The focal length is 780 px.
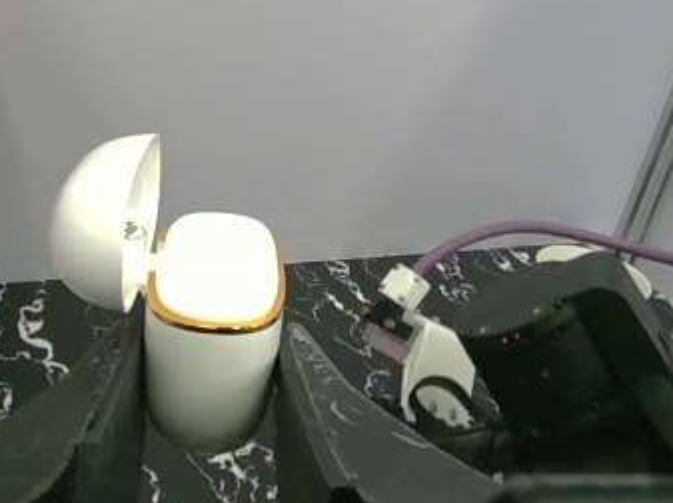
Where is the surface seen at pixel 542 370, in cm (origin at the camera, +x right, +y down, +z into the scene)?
(7.9, 4.6, 32.0)

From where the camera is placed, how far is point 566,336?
0.312 m

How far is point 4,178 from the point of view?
68.1 centimetres

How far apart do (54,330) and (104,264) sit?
0.611m

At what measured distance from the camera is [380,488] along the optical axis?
0.240 feet

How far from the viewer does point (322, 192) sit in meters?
0.855

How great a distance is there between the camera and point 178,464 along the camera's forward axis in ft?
1.872

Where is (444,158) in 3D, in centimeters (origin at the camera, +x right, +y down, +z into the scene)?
(11.9, -10.6, 90.9)

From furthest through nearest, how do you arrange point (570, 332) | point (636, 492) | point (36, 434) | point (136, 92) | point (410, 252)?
point (410, 252)
point (136, 92)
point (570, 332)
point (36, 434)
point (636, 492)

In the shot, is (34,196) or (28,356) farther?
(34,196)

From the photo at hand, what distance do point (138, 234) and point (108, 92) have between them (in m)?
0.605

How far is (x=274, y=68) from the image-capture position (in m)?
0.752

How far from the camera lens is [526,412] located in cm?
33.2

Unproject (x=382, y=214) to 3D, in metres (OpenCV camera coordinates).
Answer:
(0.050, -0.042, 0.911)

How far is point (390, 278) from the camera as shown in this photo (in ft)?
1.390

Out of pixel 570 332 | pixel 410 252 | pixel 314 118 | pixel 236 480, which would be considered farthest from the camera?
pixel 410 252

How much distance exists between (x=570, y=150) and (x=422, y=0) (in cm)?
30.9

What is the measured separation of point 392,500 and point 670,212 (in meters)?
1.070

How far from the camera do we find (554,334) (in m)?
0.311

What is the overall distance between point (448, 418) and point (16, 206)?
1.557 ft

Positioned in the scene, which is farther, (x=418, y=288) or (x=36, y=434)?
(x=418, y=288)

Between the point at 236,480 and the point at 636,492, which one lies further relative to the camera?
the point at 236,480

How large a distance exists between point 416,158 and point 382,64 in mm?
128
